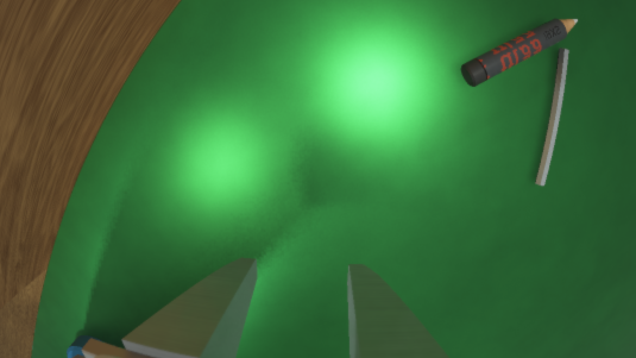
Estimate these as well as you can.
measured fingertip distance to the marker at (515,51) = 146 millimeters
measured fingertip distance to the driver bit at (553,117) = 159 millimeters
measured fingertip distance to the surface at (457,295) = 122 millimeters
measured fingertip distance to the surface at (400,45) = 116 millimeters
